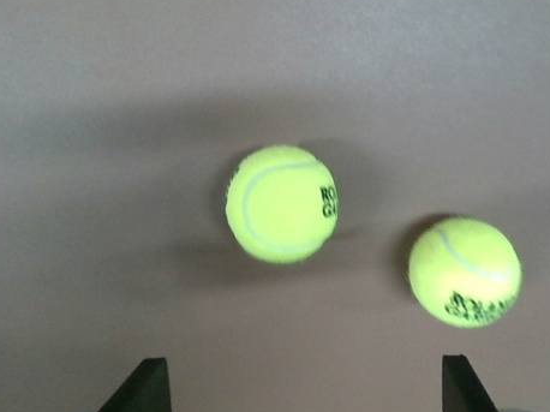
Query: How wide does the hand have to open to take the tennis ball at pixel (281, 207), in mm?
Result: 62
